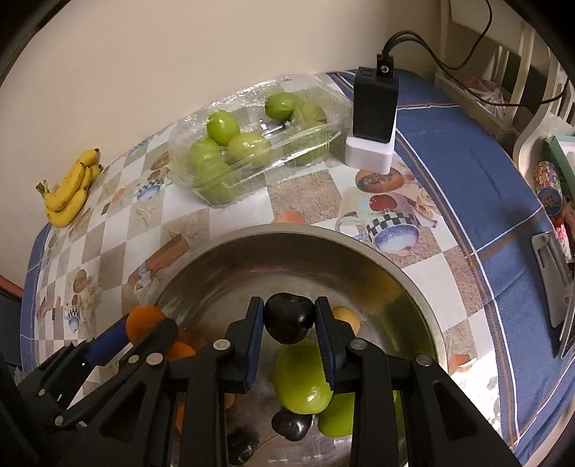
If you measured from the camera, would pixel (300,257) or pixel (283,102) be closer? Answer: pixel (300,257)
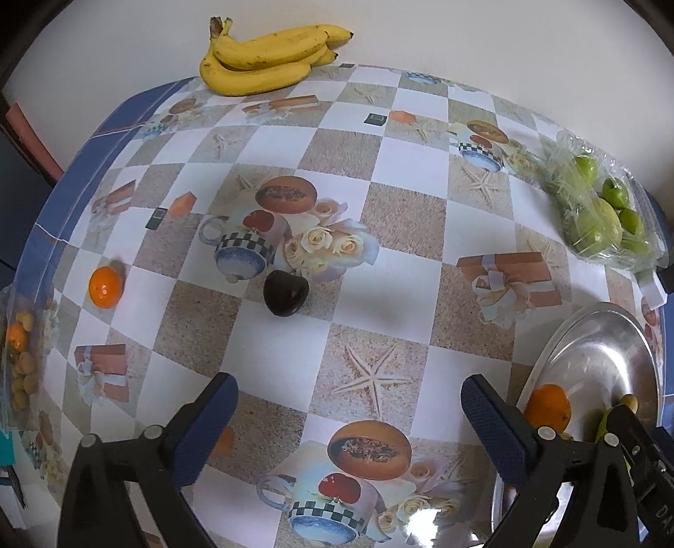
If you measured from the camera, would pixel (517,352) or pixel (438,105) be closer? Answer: pixel (517,352)
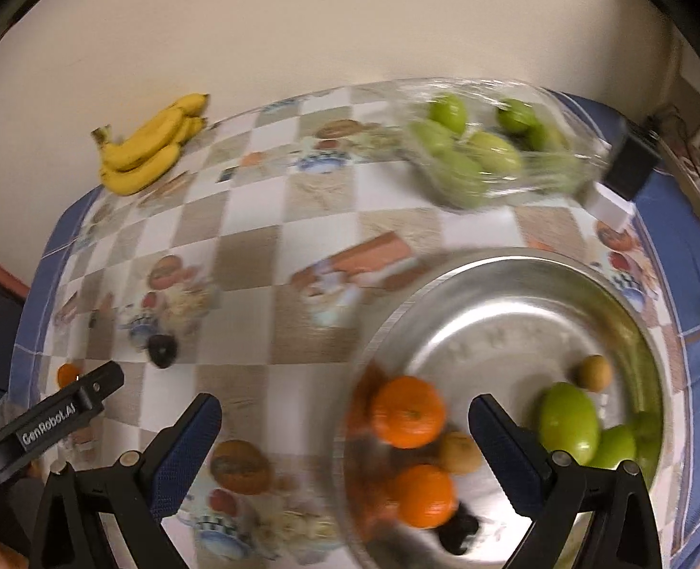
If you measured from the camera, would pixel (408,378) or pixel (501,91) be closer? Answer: pixel (408,378)
